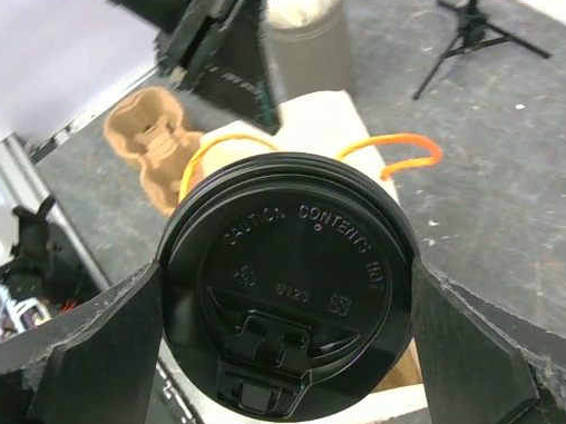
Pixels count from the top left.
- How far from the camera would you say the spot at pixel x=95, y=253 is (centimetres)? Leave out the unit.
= 66.5
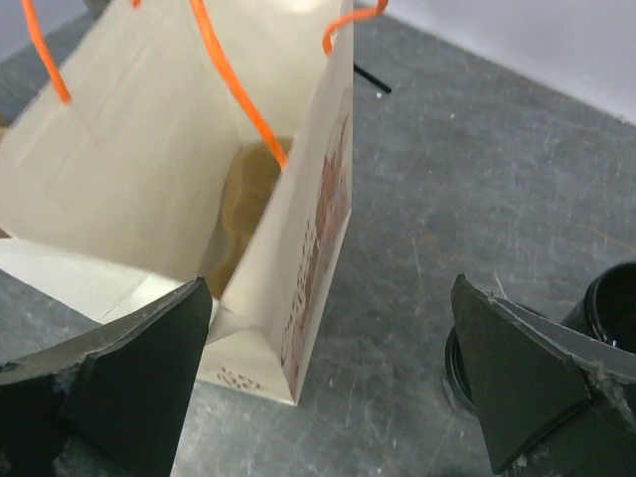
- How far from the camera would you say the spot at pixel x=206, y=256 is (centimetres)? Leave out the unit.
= 39.8
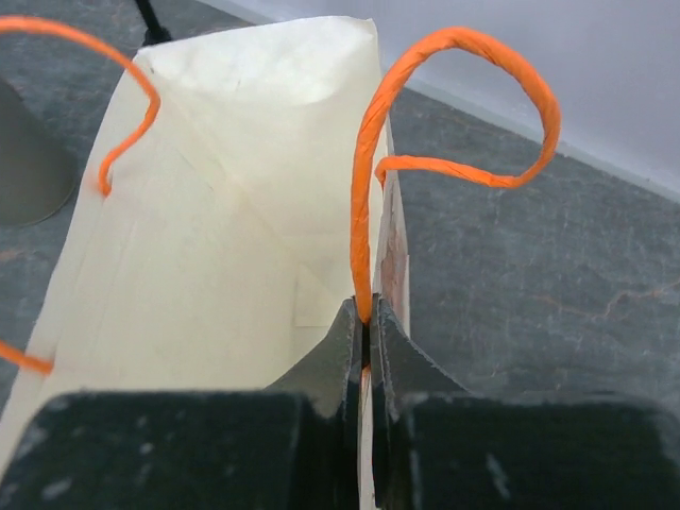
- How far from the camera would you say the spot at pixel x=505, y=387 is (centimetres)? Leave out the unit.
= 42.0
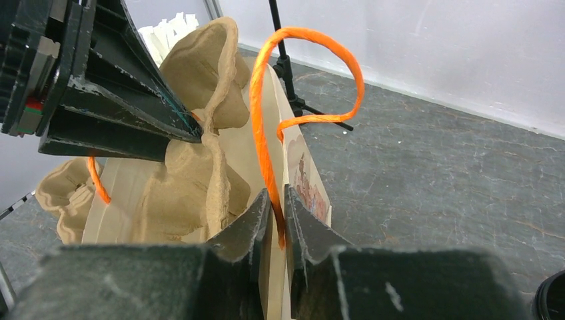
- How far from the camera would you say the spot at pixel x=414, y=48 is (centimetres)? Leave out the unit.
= 53.6
